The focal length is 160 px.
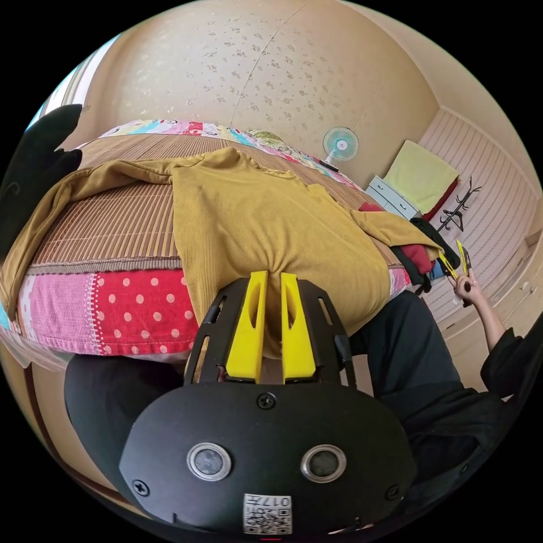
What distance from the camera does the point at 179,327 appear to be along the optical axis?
13.1 cm

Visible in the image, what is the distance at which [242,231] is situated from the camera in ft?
0.65

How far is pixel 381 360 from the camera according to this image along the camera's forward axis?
365 millimetres

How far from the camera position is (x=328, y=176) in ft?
3.26

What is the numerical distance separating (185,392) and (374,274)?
0.36m

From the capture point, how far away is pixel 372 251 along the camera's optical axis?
13.70 inches

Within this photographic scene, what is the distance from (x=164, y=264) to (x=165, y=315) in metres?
0.05

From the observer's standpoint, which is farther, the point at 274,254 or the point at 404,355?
the point at 404,355

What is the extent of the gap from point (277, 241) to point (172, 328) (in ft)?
0.53

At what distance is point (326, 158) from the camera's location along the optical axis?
60.05 inches

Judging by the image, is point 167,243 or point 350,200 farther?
point 350,200

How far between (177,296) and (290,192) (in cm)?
34.3

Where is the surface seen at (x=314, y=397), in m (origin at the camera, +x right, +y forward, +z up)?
(0.014, 0.046, -0.043)

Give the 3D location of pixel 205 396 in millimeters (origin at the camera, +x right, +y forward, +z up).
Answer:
(-25, 45, -43)

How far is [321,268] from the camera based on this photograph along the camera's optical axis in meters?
0.23

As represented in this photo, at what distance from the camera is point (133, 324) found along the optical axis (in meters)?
0.11

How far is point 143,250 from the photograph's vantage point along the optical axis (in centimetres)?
13.4

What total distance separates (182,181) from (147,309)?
199 mm

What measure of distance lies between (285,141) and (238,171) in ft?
4.84

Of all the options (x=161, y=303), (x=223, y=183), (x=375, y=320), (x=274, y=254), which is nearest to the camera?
(x=161, y=303)

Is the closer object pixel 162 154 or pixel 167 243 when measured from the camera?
pixel 167 243

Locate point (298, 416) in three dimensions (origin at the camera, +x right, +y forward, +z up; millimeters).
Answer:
(8, 41, -46)

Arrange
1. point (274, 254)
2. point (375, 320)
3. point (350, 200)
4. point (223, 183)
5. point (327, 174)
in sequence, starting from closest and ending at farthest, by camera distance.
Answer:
1. point (274, 254)
2. point (223, 183)
3. point (375, 320)
4. point (350, 200)
5. point (327, 174)
